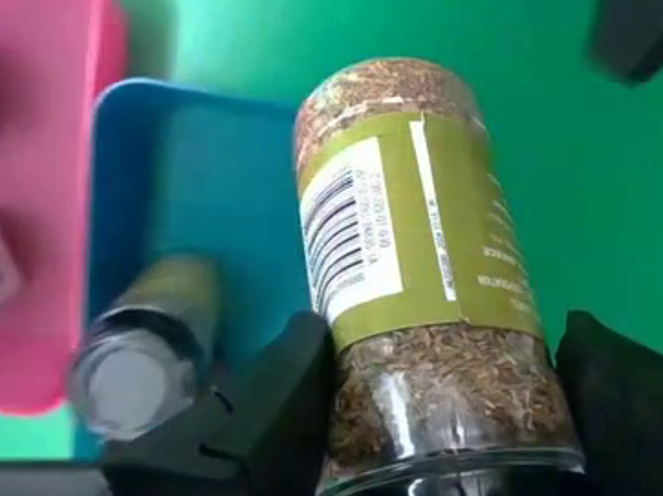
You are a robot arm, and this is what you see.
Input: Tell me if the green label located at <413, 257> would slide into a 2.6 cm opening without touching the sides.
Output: No
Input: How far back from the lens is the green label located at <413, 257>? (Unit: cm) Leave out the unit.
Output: 9.7
